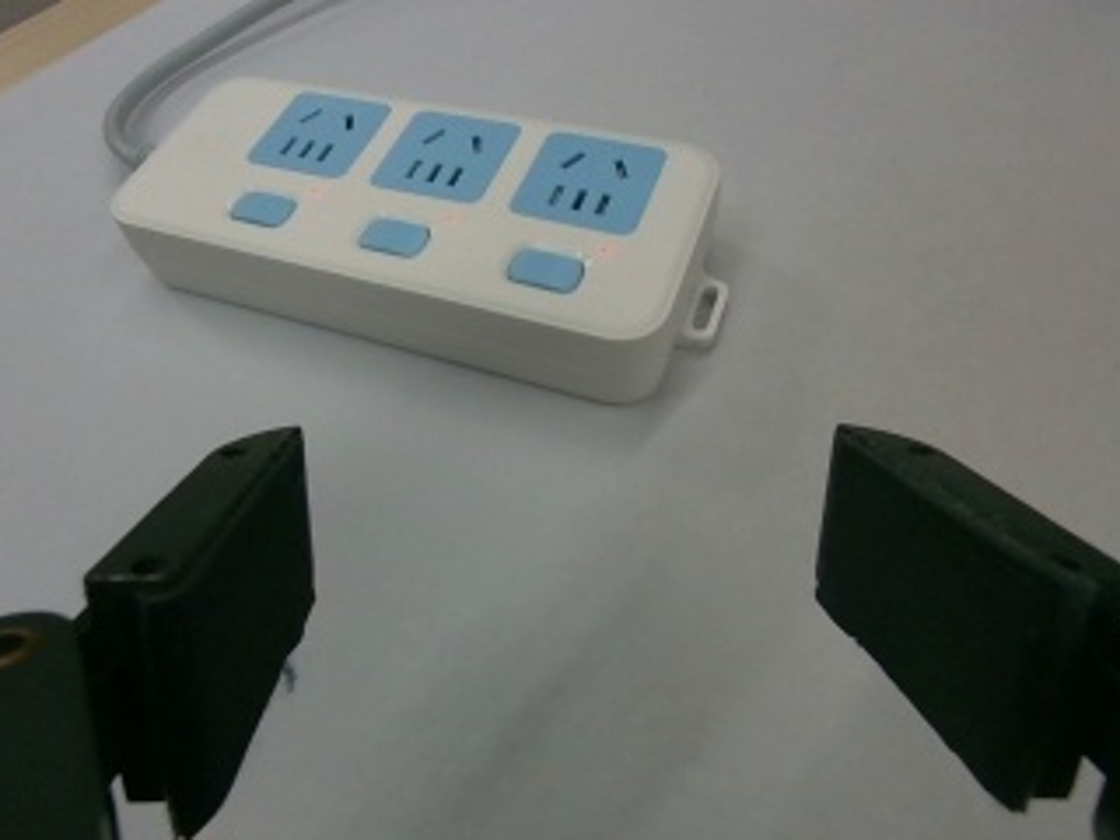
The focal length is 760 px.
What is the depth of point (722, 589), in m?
0.17
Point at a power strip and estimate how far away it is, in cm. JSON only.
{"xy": [477, 236], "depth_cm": 19.6}
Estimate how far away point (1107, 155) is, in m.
0.23
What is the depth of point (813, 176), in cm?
23.8
